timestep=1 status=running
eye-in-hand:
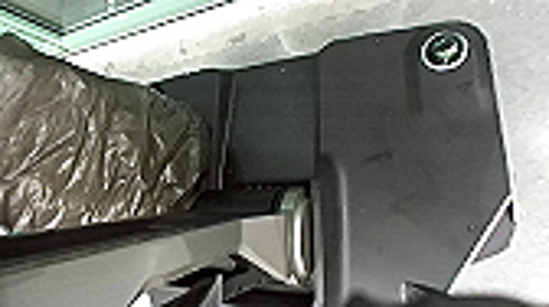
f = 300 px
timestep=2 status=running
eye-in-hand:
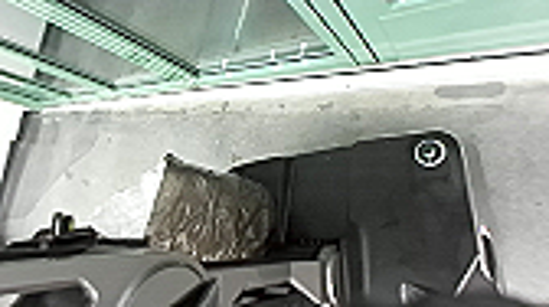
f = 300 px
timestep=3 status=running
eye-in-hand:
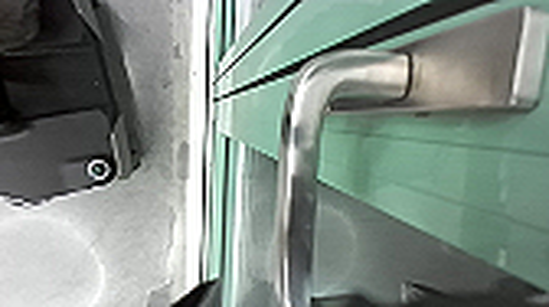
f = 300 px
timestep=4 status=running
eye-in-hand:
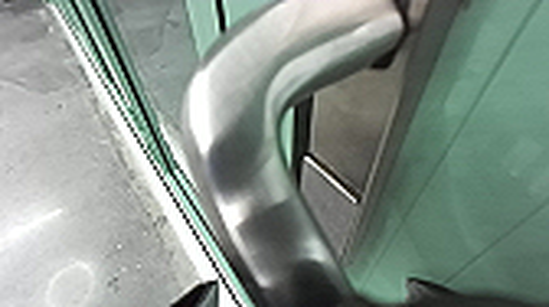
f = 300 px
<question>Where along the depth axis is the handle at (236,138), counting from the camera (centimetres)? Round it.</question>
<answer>I'd say 7 cm.</answer>
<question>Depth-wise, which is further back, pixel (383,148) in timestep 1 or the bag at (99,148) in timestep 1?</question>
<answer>Pixel (383,148) in timestep 1 is deeper.</answer>
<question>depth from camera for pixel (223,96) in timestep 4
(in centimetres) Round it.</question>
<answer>I'd say 7 cm.</answer>
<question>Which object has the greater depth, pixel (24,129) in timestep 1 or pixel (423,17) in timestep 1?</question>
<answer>That's pixel (423,17) in timestep 1.</answer>
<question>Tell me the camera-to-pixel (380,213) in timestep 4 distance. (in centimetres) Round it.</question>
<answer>I'd estimate 18 cm.</answer>
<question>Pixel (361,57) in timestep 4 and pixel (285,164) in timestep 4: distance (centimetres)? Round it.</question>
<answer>Roughly 4 cm in a straight line.</answer>
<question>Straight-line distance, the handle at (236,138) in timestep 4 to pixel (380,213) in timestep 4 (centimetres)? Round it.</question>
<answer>approx 13 cm</answer>
